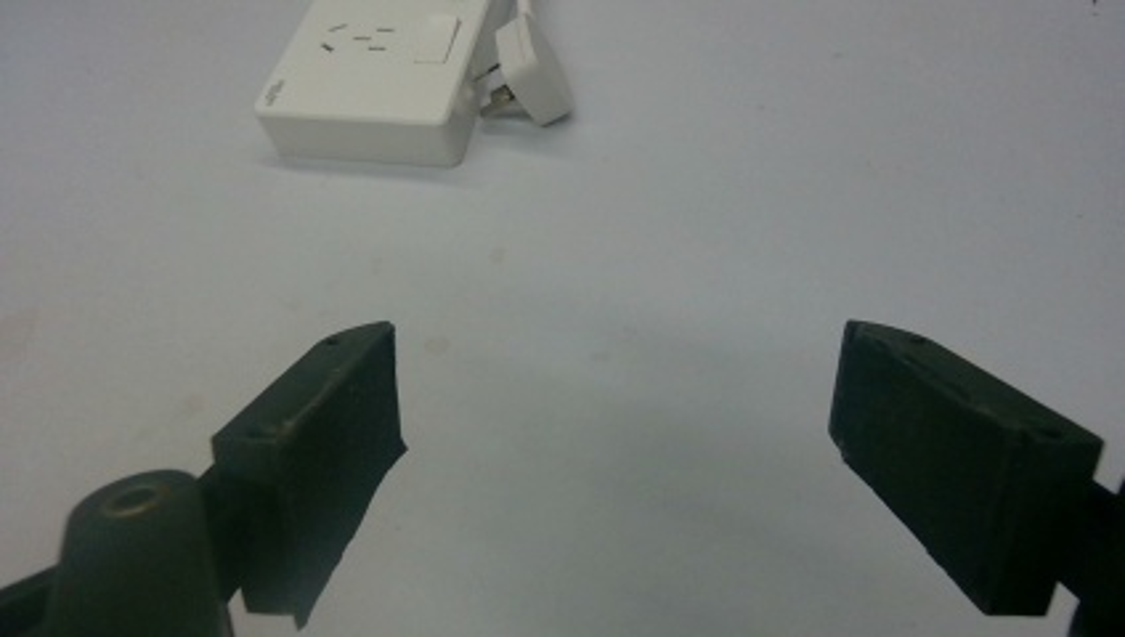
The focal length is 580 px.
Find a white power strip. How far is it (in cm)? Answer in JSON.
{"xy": [370, 99], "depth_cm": 23.9}
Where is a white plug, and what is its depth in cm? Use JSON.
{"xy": [537, 88], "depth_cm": 23.5}
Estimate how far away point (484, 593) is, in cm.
16.7
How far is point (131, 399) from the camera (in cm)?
20.6
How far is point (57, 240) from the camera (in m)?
0.25
